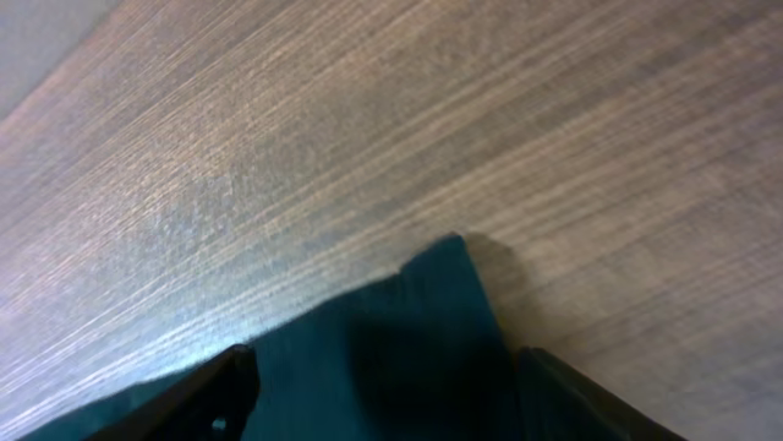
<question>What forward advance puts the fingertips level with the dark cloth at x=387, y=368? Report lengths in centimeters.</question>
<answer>1.5cm</answer>
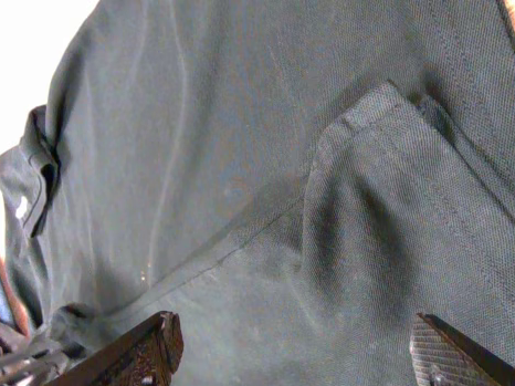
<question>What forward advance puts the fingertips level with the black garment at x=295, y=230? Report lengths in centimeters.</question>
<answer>9.7cm</answer>
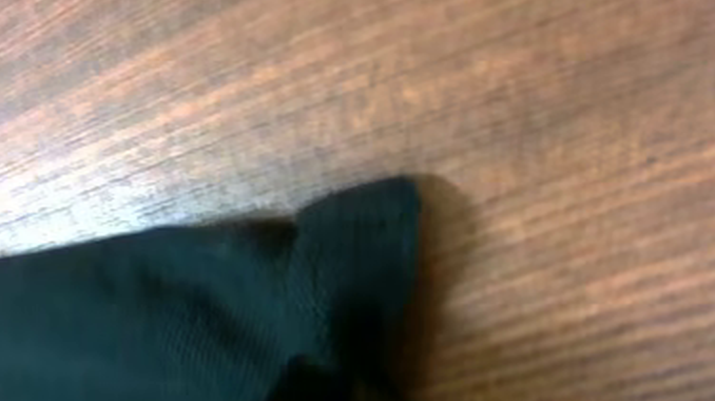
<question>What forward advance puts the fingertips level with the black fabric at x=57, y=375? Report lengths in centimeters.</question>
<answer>2.5cm</answer>
